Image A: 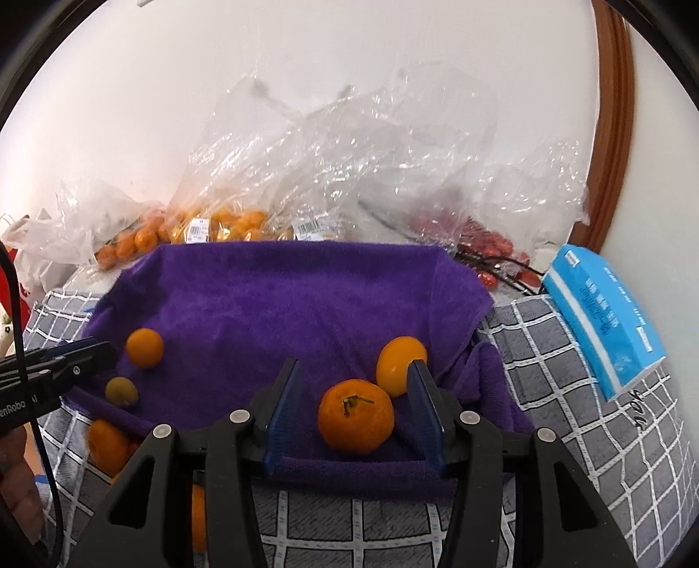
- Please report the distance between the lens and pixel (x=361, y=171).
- Maybe 240 mm.
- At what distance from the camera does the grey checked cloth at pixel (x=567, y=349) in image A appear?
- 184 mm.
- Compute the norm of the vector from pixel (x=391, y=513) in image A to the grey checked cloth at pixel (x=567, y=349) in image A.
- 199 mm or so.
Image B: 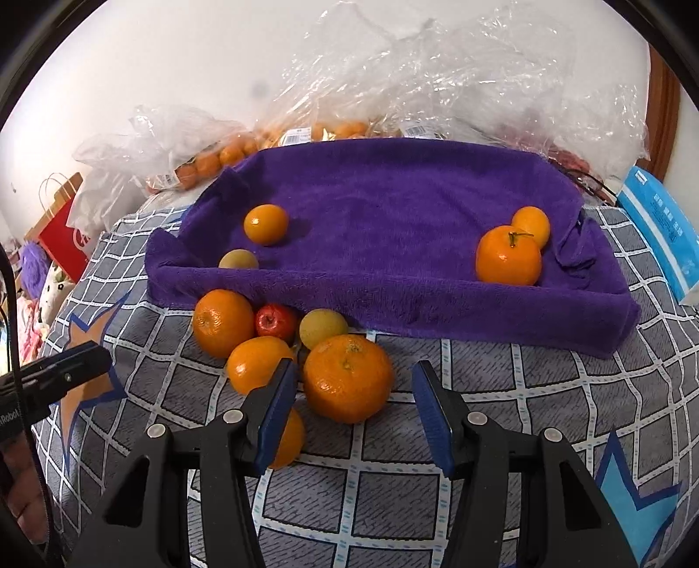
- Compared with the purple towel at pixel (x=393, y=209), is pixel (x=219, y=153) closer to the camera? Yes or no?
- no
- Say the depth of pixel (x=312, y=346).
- The camera is 137 mm from pixel (x=312, y=346).
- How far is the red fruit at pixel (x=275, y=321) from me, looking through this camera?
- 141 mm.
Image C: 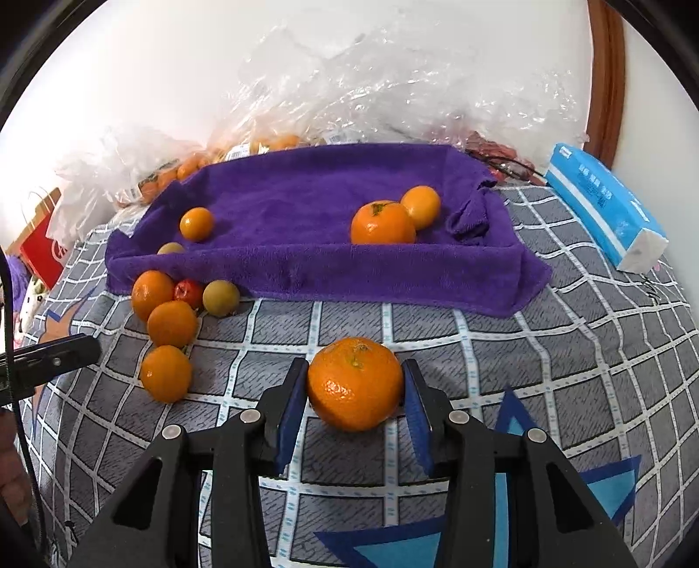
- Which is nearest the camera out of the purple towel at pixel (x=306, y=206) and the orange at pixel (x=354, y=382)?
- The orange is closer.
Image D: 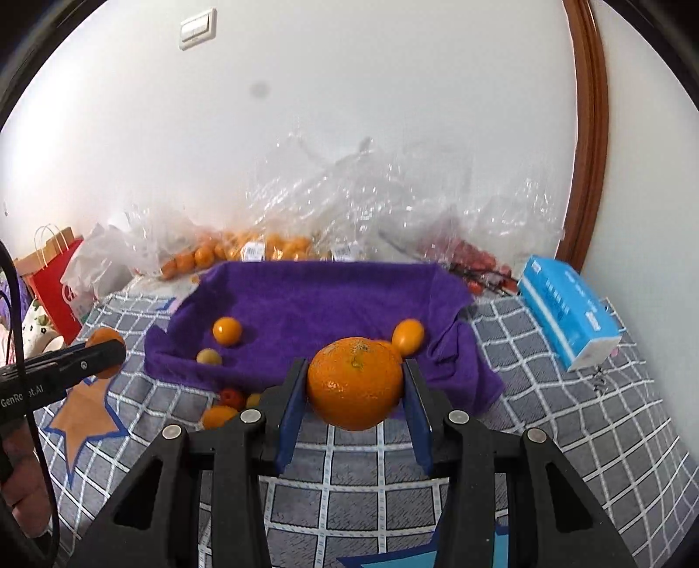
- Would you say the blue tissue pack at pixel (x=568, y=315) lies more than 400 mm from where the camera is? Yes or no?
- no
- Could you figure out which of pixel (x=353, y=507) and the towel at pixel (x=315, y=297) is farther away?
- It would be the towel at pixel (x=315, y=297).
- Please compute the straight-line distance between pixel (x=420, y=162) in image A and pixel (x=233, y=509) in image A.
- About 254 mm apart.
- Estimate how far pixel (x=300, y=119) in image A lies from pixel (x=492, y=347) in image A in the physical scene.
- approx 322 mm
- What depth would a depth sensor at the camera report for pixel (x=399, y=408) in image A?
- Pixel (x=399, y=408) in image A sits about 161 mm away.
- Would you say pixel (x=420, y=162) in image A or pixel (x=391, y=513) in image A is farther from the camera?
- Pixel (x=420, y=162) in image A is more distant.
